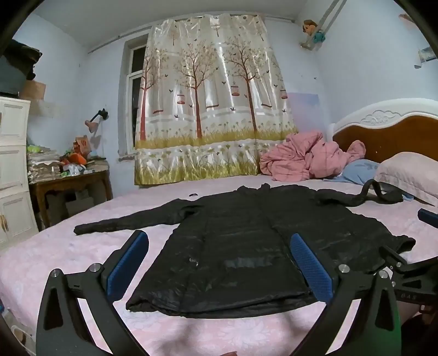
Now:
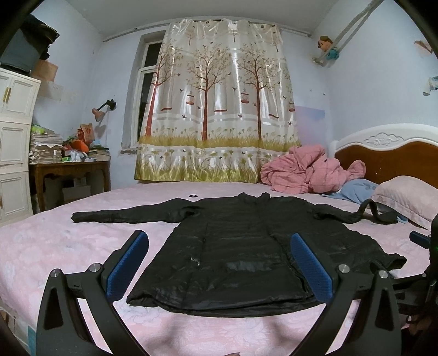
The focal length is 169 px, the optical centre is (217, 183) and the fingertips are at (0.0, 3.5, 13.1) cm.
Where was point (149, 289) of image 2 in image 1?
[146, 294]
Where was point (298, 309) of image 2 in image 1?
[301, 305]
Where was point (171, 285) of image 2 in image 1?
[168, 289]
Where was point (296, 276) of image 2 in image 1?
[298, 269]
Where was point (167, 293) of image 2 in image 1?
[164, 297]
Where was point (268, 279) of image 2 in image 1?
[268, 276]
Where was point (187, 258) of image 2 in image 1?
[186, 259]
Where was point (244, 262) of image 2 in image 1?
[243, 258]
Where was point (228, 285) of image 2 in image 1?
[226, 284]
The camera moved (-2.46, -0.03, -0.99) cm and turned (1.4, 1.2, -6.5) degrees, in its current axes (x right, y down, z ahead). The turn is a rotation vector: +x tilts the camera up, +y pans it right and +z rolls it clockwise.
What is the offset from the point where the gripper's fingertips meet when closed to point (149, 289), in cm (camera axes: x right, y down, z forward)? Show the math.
Same point in image 1: (146, 294)
Lens distortion: too large to triangulate
Estimated depth ≈ 18.0 cm
Right of the camera ≈ -9.2 cm
Down from the camera ≈ 14.2 cm
From the fingertips = (right, down, depth) − fingertips = (-9.2, 14.2, 18.0) − (0.0, 3.5, 13.1) = (-9.2, 10.7, 4.9) cm
Between the fingers? no
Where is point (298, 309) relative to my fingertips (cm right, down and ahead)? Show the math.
Same point in image 1: (301, 305)
Lens distortion: too large to triangulate
Estimated depth ≈ 16.3 cm
Right of the camera ≈ 11.1 cm
Down from the camera ≈ 17.4 cm
From the fingertips = (right, down, depth) − fingertips = (11.1, 17.4, 16.3) − (0.0, 3.5, 13.1) = (11.1, 13.9, 3.2) cm
Between the fingers? no
